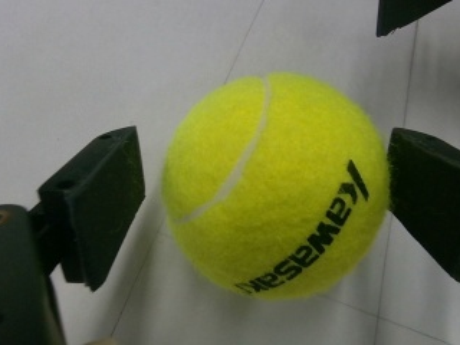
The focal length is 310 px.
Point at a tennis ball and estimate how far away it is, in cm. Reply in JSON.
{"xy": [275, 171], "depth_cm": 6.5}
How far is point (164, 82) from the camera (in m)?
0.143
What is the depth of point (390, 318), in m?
0.123
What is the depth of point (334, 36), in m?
0.178
